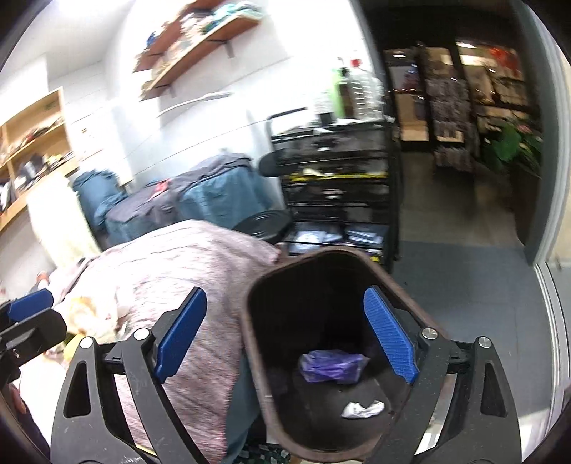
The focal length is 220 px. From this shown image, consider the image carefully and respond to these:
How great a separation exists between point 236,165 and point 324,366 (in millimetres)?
1017

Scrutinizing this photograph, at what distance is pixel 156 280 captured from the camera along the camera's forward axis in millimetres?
300

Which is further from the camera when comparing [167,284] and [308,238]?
[308,238]

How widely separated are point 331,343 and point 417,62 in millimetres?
2838

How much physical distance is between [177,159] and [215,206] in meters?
1.110

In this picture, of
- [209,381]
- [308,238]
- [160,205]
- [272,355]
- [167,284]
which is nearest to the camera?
[209,381]

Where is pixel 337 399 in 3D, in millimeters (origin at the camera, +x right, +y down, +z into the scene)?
(112, 375, 374)

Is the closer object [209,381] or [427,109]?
[209,381]

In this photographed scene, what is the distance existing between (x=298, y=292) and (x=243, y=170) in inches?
35.77

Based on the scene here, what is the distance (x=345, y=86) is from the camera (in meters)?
0.505

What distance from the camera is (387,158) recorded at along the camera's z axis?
0.506 meters

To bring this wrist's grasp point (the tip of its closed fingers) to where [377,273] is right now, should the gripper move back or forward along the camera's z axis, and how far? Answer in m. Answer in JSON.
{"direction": "forward", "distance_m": 0.164}

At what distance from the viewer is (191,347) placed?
8.50 inches

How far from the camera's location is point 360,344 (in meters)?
0.421

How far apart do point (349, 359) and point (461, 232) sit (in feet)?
4.560

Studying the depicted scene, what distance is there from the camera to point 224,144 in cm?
137.4

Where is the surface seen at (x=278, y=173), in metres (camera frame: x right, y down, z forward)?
(-0.028, -0.184, 0.693)

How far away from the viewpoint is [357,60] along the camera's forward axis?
1.402ft

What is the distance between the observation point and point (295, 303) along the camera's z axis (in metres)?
0.384

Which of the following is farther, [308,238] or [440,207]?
[440,207]

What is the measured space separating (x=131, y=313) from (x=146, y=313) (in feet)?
0.303

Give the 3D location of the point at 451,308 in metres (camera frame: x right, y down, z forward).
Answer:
(0.785, 0.370, 0.778)

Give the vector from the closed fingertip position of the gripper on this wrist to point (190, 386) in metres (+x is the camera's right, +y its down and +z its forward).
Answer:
(-0.108, 0.138, 0.053)

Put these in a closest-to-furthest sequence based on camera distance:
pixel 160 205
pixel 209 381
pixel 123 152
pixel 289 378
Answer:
pixel 209 381, pixel 289 378, pixel 160 205, pixel 123 152

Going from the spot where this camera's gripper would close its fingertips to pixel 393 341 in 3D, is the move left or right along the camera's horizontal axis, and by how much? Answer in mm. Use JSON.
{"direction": "right", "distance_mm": 43}

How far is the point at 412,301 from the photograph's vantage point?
23.5 centimetres

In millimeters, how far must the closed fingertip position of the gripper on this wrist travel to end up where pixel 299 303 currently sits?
278
